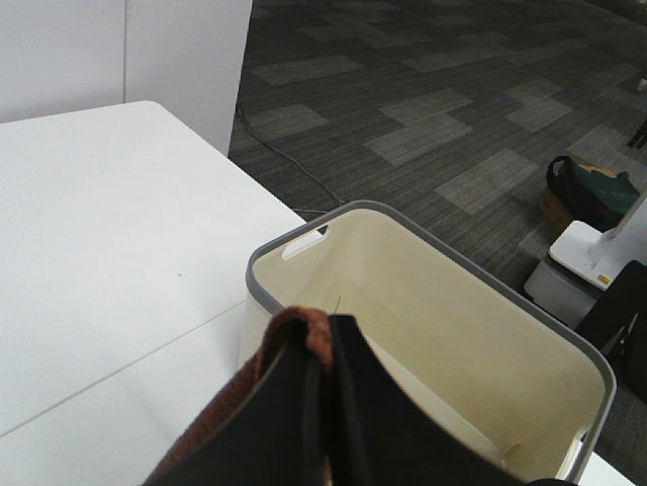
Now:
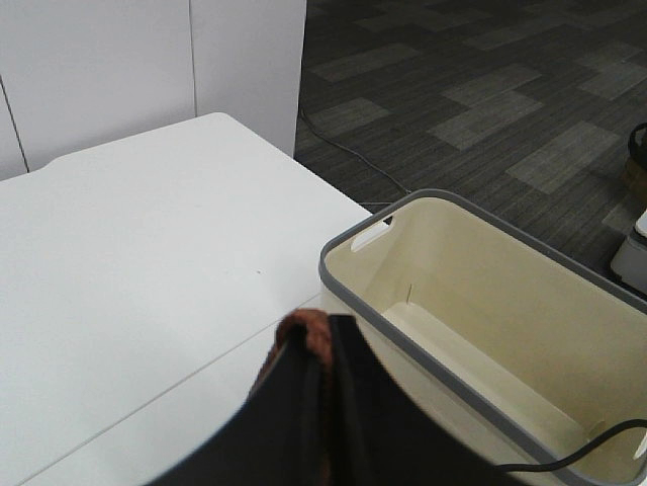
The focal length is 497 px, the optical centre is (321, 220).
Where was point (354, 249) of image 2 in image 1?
[285, 257]
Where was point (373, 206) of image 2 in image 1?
[305, 213]
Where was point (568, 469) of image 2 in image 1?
out of view
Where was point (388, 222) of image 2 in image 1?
[322, 231]
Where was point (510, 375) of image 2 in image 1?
[431, 393]
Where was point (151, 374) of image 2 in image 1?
[45, 382]
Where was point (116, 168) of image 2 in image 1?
[26, 150]
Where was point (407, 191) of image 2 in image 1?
[341, 201]
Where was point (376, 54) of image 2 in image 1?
[319, 63]
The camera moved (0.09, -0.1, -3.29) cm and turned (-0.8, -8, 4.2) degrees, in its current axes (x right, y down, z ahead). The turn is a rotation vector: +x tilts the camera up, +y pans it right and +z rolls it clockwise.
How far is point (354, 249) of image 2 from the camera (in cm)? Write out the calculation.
Same point in image 1: (285, 257)
Lens distortion: small
With the camera's turn undone = (285, 257) rotated by (0.8, 8, -4.2) degrees = (357, 250)
Parallax in x = 357 - 354 = 3 px, too small to triangulate
Depth by eye ≈ 63.1 cm
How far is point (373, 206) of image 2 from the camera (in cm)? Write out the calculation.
Same point in image 1: (305, 213)
Lens distortion: small
With the camera's turn undone = (305, 213) rotated by (0.8, 8, -4.2) degrees = (374, 205)
Parallax in x = 374 - 373 = 1 px, too small to triangulate
Depth by eye ≈ 225.6 cm
